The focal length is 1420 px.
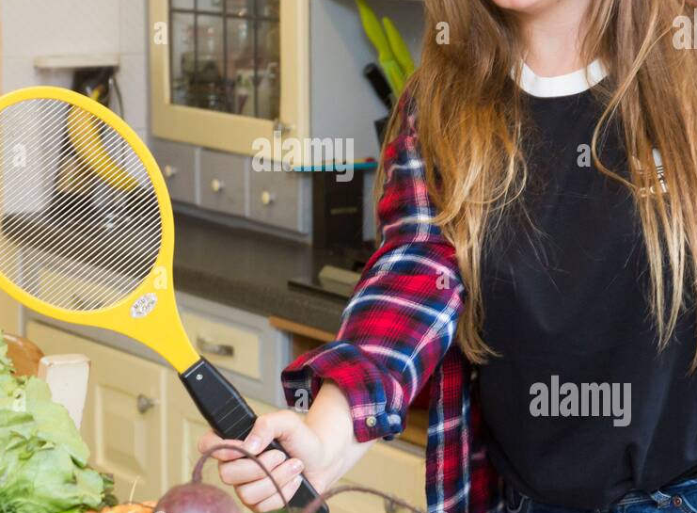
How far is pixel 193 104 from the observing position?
10.4 feet

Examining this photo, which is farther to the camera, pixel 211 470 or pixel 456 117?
pixel 211 470

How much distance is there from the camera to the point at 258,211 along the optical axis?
119 inches

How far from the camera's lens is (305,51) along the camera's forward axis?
2.79m

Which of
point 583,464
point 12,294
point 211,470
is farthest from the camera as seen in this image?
point 211,470

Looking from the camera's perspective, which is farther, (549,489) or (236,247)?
(236,247)

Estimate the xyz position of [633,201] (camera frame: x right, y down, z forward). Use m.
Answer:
(0.25, -0.05, 1.26)

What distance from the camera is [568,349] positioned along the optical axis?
4.09ft

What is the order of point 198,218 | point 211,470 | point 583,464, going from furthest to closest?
point 198,218 → point 211,470 → point 583,464

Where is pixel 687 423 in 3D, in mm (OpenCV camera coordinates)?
(294, 144, 1252)

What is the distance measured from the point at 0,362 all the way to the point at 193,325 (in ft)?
5.33

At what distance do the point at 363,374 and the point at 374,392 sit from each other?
0.06 ft

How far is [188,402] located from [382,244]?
1.51m

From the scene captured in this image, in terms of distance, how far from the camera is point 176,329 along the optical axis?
1021mm

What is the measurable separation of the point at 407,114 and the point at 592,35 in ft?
0.63

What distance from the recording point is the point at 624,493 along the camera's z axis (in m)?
1.24

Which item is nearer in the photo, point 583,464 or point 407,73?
point 583,464

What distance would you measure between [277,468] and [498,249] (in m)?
0.40

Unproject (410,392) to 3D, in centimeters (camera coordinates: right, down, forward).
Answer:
(5, 11, 117)

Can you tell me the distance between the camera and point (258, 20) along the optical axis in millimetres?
2941

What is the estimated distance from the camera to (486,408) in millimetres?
1316

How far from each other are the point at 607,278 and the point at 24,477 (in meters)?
0.53

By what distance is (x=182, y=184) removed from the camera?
127 inches
